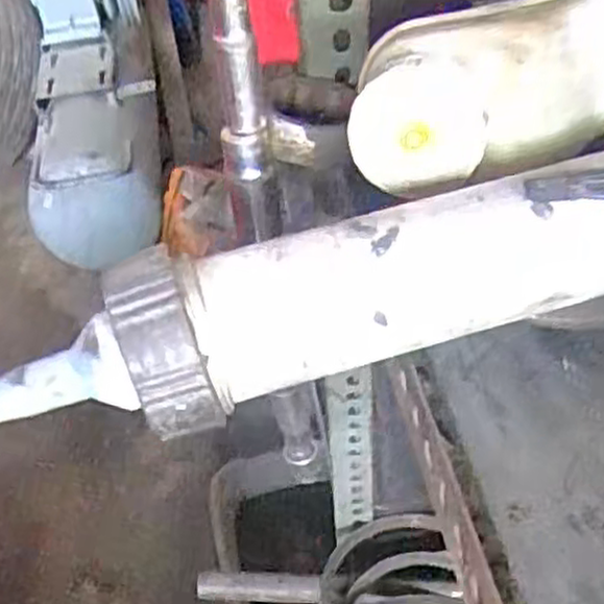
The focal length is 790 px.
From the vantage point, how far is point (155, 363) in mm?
260

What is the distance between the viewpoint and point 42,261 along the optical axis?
6.136ft

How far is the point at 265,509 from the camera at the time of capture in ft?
4.498

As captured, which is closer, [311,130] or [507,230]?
[507,230]

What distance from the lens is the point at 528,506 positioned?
0.271 meters

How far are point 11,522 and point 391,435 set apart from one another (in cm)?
99.9

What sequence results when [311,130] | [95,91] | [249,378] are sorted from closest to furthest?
[249,378] → [311,130] → [95,91]

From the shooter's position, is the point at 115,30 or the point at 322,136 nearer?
the point at 322,136

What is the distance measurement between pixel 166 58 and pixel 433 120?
204.9 centimetres

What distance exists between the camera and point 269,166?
40.6cm

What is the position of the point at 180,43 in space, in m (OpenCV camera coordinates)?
(-0.339, -0.720, 2.319)

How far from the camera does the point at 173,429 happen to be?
27.4 centimetres

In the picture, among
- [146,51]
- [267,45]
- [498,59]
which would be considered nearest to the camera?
[498,59]

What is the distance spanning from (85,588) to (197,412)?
1151 mm

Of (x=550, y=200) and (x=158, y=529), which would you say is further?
(x=158, y=529)

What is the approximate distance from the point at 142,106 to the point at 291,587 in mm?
1266

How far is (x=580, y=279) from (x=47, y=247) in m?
1.659

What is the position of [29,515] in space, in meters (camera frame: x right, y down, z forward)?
(-0.498, 0.391, 1.413)

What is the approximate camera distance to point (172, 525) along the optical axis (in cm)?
139.2

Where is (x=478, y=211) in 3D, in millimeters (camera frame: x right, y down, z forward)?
(63, -32, 284)

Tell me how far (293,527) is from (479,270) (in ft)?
3.754

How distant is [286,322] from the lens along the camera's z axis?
0.907 ft

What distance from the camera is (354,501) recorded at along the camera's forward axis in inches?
28.40
